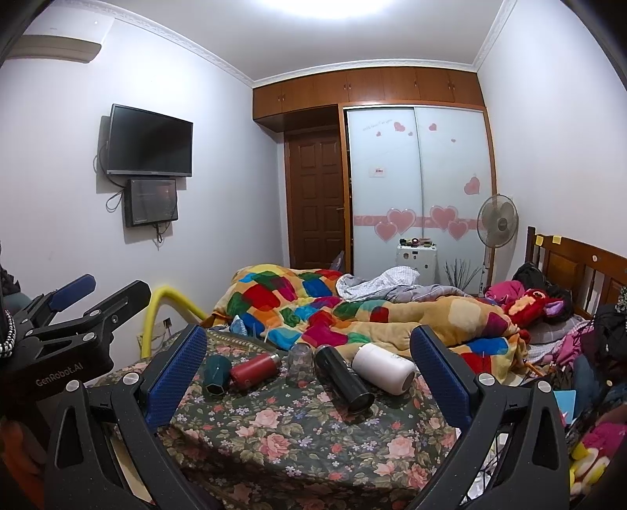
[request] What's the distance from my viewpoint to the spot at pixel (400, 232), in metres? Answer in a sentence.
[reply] The image puts the spot at pixel (400, 232) at a depth of 2.2 m.
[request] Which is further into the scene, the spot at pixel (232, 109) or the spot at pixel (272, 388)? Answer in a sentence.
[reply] Out of the spot at pixel (232, 109) and the spot at pixel (272, 388), the one further from the camera is the spot at pixel (232, 109).
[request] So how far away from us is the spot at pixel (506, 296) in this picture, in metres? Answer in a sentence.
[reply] Measured from the camera, the spot at pixel (506, 296) is 1.0 m away.
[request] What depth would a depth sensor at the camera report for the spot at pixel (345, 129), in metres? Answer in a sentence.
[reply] In this image, the depth of the spot at pixel (345, 129) is roughly 2.2 m.
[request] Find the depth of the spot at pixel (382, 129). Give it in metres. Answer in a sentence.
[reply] The spot at pixel (382, 129) has a depth from the camera of 2.1 m.
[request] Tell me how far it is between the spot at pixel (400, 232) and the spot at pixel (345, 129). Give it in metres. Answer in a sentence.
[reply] The spot at pixel (400, 232) and the spot at pixel (345, 129) sit about 1.2 m from each other.
